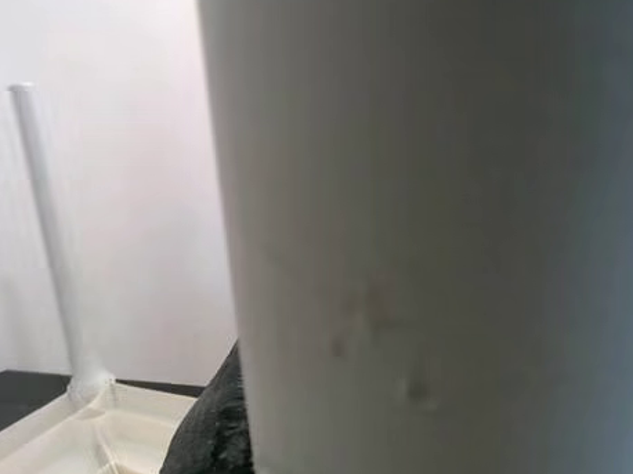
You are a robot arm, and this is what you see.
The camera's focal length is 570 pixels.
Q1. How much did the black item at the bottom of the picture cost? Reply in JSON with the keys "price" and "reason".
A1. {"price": null, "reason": "The photo does not show what the item cost."}

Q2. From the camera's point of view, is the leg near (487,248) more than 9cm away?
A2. Nope.

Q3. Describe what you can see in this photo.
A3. A large, smooth grey surface close to the camera fills most of the right side, with a few small marks or dents on it. On the left, a thin white post rises from the corner of a cream-coloured piece with raised edges, in front of a plain pale background. Part of something black and textured shows between them at the bottom.

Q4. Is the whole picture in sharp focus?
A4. No, the picture is soft and blurry, especially on the surface closest to the camera.

